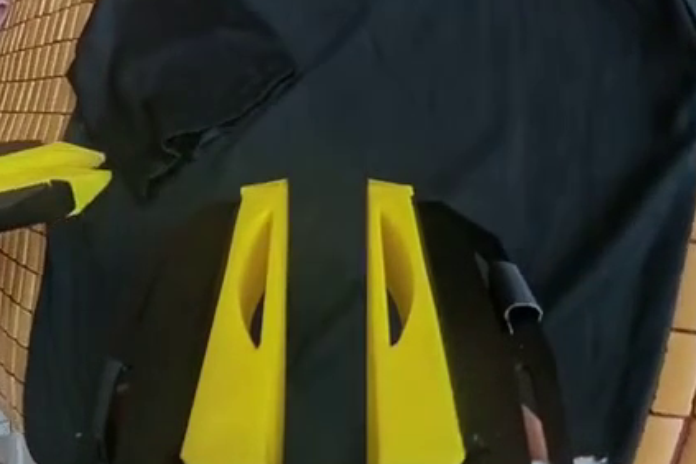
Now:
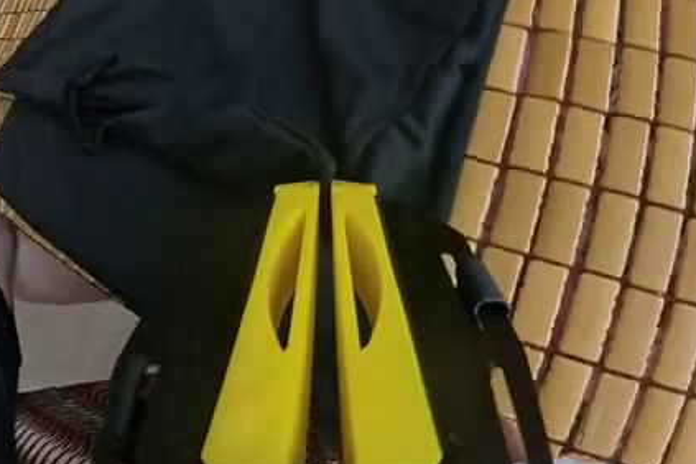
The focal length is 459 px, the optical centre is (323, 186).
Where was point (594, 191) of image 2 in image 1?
out of view
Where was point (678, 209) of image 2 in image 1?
out of view
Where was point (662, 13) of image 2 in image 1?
out of view
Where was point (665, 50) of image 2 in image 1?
out of view
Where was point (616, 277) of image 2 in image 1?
out of view
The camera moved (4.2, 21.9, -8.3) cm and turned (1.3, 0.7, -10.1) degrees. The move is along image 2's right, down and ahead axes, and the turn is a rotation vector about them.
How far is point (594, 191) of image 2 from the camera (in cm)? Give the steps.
Same point in image 1: out of view, so can't triangulate
Depth by eye ≈ 21.5 cm
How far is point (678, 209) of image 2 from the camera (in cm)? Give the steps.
Same point in image 1: out of view, so can't triangulate
Depth by eye ≈ 19.3 cm
